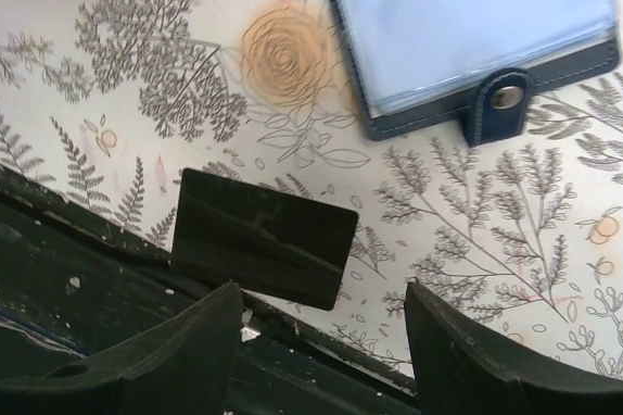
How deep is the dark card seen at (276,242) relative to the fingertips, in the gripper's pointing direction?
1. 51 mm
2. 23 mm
1.
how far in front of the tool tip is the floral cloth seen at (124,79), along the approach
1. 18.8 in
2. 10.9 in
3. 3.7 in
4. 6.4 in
3.
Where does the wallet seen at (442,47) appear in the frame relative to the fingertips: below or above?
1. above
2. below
1.
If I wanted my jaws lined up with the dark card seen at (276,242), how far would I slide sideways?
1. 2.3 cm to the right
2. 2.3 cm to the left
2.
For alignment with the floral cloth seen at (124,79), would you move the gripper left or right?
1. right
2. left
2.
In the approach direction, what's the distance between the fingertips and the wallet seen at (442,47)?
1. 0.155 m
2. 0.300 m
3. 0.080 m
3.
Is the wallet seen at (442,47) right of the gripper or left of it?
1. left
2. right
2.
